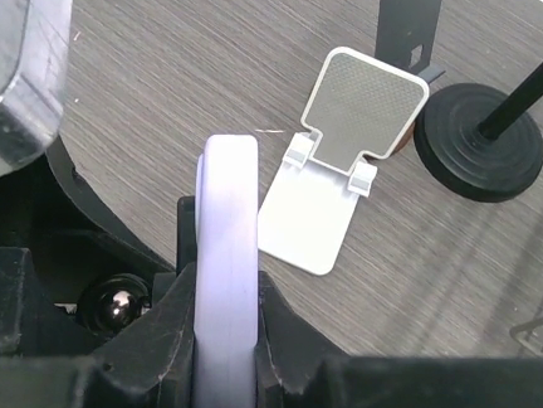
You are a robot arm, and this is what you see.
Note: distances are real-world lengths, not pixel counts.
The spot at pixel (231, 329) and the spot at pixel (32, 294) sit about 4cm from each other.
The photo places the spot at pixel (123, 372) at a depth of 7cm.
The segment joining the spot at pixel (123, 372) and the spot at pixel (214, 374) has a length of 2cm.
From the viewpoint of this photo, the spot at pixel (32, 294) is 10cm away.
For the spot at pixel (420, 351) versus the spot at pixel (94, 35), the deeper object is the spot at pixel (94, 35).
